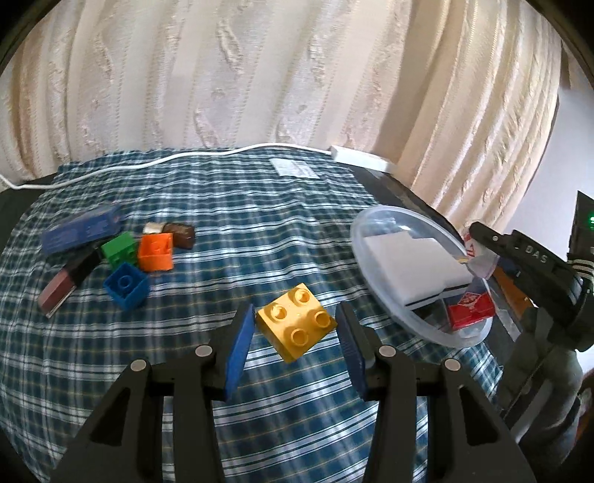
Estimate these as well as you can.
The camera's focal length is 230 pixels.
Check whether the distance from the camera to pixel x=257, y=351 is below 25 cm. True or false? true
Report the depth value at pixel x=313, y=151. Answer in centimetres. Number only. 50.5
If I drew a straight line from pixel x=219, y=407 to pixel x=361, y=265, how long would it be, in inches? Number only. 6.8
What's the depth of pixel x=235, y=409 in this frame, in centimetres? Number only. 12.5
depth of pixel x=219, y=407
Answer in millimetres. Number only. 122
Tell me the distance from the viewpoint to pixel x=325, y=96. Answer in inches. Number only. 15.7
